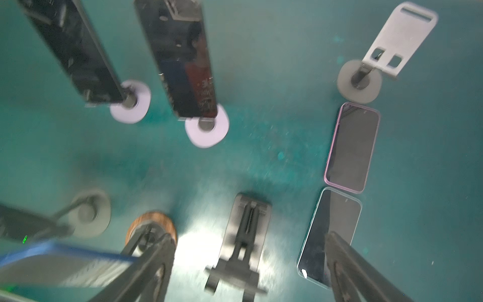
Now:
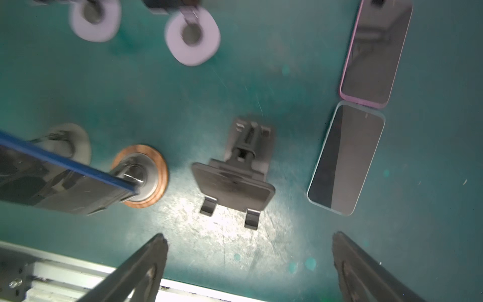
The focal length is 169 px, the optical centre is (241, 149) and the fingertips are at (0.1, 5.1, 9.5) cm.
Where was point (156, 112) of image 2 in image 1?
[171, 184]
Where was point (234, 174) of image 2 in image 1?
[236, 275]
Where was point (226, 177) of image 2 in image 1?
[229, 277]
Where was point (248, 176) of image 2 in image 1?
[247, 278]
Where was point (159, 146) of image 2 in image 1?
[171, 214]
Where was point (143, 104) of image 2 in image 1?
[161, 176]
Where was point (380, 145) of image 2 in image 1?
[358, 226]
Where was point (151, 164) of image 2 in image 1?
[162, 231]
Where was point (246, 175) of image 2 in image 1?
[245, 277]
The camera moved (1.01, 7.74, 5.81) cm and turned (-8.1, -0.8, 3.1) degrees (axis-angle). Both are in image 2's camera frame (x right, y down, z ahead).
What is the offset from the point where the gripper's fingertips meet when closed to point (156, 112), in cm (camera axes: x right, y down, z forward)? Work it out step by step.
Match in image 1: (171, 184)
Lens distortion: small, but non-square pixels can throw off triangulation
Depth by eye ≈ 27.4 cm
Right of the camera ≈ -13.8 cm
Down from the camera ≈ -5.6 cm
Offset = (right, down, depth) - fingertips = (-13.8, -5.6, 27.4) - (0.1, 5.1, 9.5) = (-13.9, -10.7, 17.9) cm
Is that point where the fingertips would close? no
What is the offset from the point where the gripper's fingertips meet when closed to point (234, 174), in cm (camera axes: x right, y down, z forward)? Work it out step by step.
Match in image 1: (236, 275)
Lens distortion: small, but non-square pixels can throw off triangulation
Depth by eye ≈ 13.9 cm
Right of the camera ≈ -0.6 cm
Down from the camera ≈ 1.9 cm
Offset = (right, down, depth) - fingertips = (-0.6, 1.9, 13.9) - (0.1, 5.1, 9.5) = (-0.7, -3.2, 4.4) cm
Is that point where the fingertips would close? no
